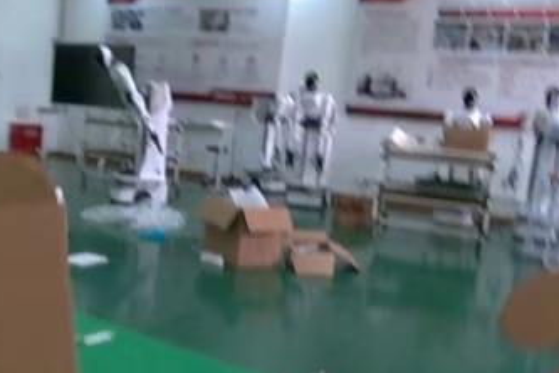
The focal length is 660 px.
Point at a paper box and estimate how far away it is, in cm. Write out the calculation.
Location: (245, 237)
Opposite edges: (204, 227), (284, 241)
Size in pixels = sqrt((284 - 204)**2 + (241 - 227)**2) = 81 px
Physical size ~ 35.9 cm
Depth = focal length * physical size / size in pixels = 660 * 35.9 / 81 = 292.5 cm
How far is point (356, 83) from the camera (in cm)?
388.9
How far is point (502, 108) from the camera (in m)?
3.440
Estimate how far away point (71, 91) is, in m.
4.886
